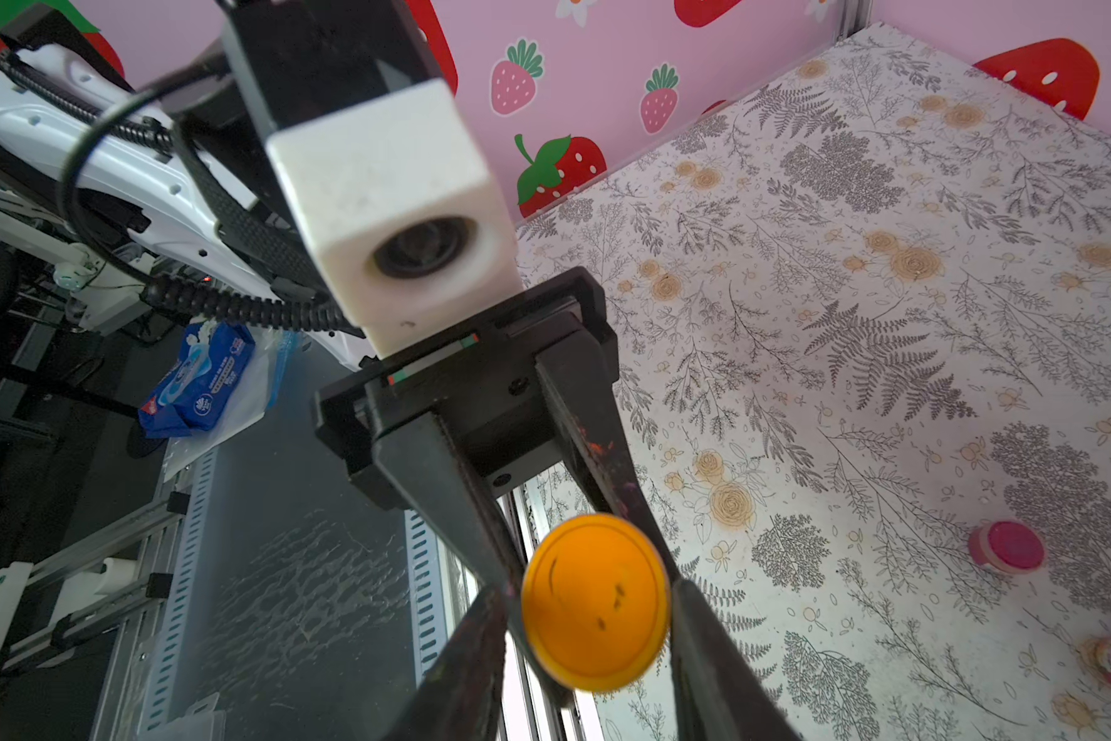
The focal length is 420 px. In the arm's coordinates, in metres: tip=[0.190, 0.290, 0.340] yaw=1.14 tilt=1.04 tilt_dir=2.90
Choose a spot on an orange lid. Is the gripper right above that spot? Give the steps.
Orange lid: pixel (594, 612)
Where the gripper would land: (587, 609)
Gap right in the image ≈ 0.006 m
Gap up in the image ≈ -0.002 m
Image right, in the arm's axes = (cos(yaw), sin(yaw)) = (cos(1.14), sin(1.14)) = (0.418, 0.909)
Image up, in the arm's axes = (-sin(yaw), cos(yaw)) = (-0.909, 0.418)
Move = gap right · image right + gap up · image up = 0.006 · (0.418, 0.909) + (-0.002) · (-0.909, 0.418) = (0.004, 0.005) m
Target = tip + move = (0.190, 0.290) + (0.004, 0.005) = (0.194, 0.295) m
Distance to move = √(0.004² + 0.005²) = 0.006 m
Lined up (within 0.02 m)? 0.006 < 0.02, so yes
